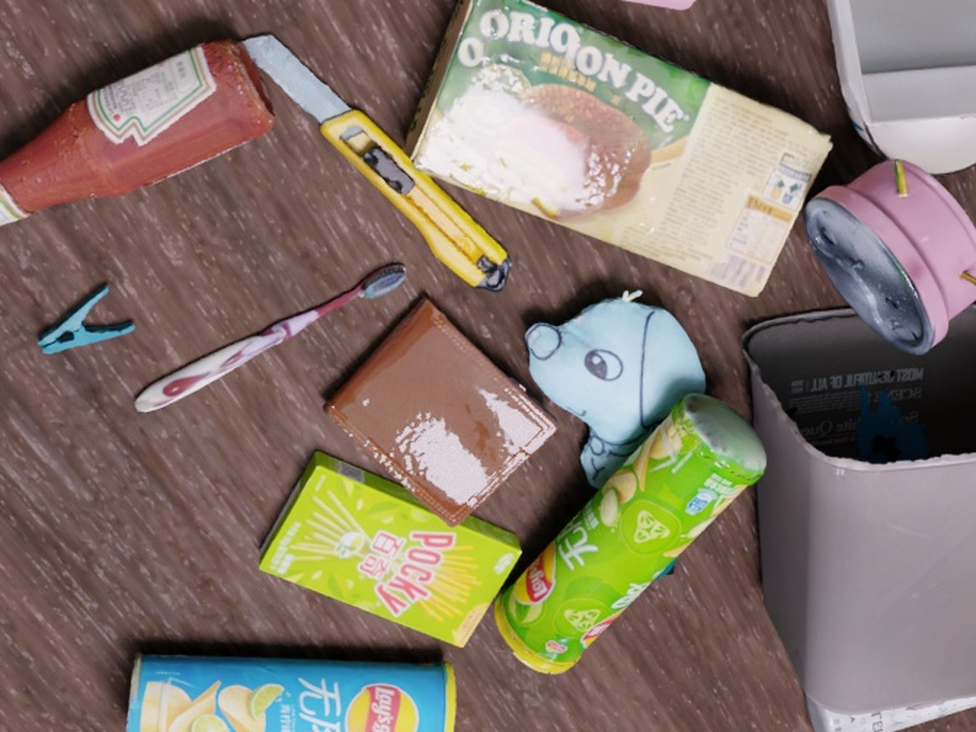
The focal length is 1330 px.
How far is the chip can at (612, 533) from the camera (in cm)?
88.5
